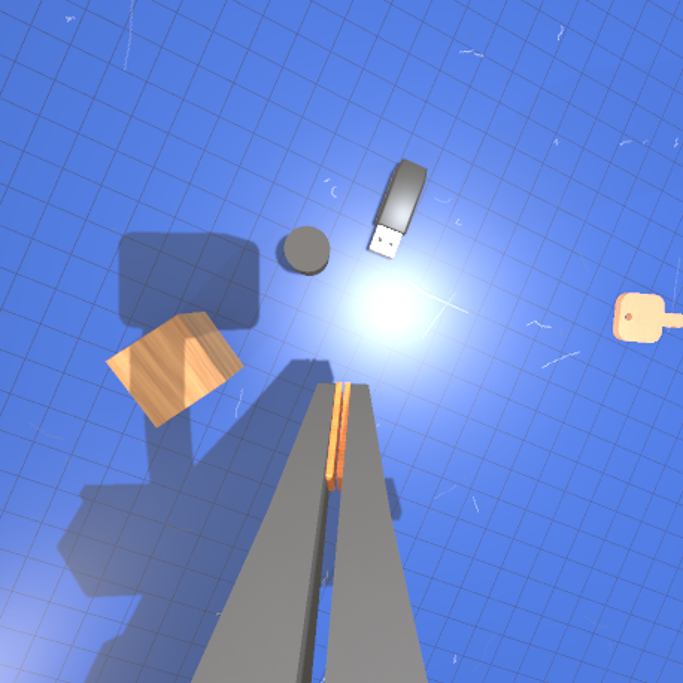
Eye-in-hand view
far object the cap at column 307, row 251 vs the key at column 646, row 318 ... key
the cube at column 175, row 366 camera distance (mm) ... 133
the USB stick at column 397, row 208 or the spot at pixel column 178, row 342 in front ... spot at pixel column 178, row 342
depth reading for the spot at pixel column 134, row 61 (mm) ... 146
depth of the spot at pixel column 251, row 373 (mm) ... 166
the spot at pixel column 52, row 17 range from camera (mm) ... 143
